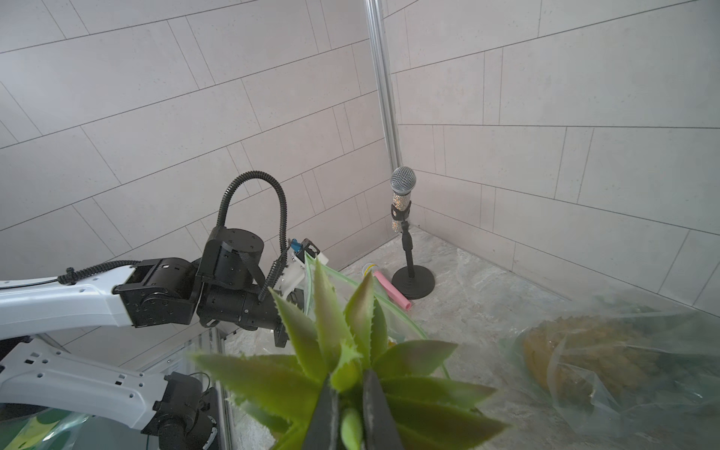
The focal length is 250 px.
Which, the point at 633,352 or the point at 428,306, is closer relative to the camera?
the point at 633,352

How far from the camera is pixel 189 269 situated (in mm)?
349

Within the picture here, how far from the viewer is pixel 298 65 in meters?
0.648

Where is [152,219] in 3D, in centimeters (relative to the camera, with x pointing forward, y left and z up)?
(61.6, 47.9, 4.5)

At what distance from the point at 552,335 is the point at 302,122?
69.4 cm

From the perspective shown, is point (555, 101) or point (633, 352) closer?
point (633, 352)

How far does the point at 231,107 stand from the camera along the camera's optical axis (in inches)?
24.21

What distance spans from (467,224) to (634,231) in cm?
33.5

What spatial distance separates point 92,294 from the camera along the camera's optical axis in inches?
11.54

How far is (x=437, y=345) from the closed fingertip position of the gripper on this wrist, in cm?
4.5

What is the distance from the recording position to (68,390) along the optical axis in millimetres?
342

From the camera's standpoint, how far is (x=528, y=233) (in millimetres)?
563

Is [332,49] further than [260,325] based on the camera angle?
Yes

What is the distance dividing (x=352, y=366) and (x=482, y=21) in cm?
61.2

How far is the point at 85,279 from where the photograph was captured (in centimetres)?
31.3

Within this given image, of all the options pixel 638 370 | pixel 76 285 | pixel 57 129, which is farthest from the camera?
pixel 57 129

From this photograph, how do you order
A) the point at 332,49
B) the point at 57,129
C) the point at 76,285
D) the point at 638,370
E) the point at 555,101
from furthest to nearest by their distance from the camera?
the point at 332,49
the point at 57,129
the point at 555,101
the point at 638,370
the point at 76,285

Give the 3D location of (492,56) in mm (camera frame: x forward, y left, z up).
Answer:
(476, -271, 321)

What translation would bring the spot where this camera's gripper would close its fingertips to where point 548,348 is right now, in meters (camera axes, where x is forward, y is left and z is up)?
(0.273, -0.291, -0.098)

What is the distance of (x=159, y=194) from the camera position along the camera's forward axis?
1.989 ft

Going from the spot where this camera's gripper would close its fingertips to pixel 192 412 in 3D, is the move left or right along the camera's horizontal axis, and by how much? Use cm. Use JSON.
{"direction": "left", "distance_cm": 27.5}

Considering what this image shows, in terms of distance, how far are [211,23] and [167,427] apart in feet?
2.400

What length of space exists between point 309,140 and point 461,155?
16.30 inches

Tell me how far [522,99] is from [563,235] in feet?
0.840

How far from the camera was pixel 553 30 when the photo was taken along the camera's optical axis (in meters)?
0.389

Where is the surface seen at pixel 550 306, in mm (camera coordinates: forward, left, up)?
(534, -427, -134)

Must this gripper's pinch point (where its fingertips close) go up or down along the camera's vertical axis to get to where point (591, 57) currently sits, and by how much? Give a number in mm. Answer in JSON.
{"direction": "up", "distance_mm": 296}
